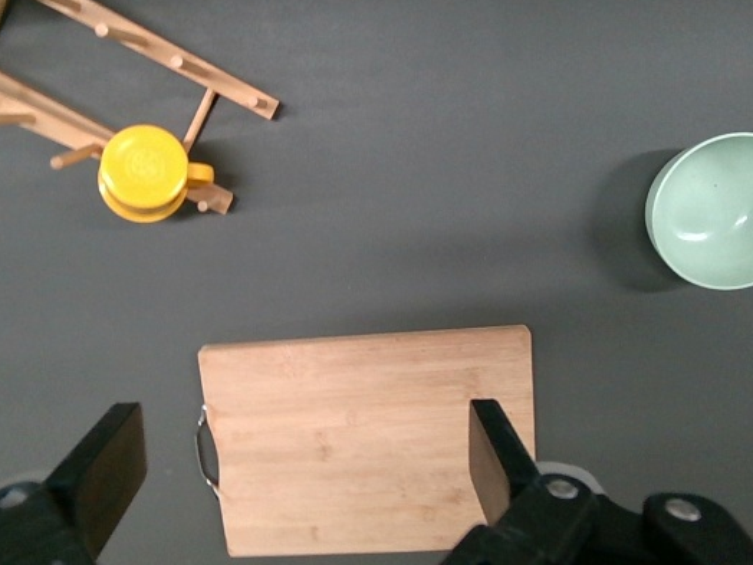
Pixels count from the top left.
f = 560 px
> Where is the wooden cutting board at (x=370, y=437) left-right relative to the gripper fingers, and how far?
[1] left by 0.04 metres
[2] right by 0.04 metres
2
> Do the fingers need to come up or go down in the wrist cam's view to aim at the wooden cutting board at (x=370, y=437)?
[1] up
[2] down
2
> how far do I still have to push forward to be even with the wooden cutting board at (x=370, y=437)
[1] 0.60 metres
[2] 0.39 metres
2
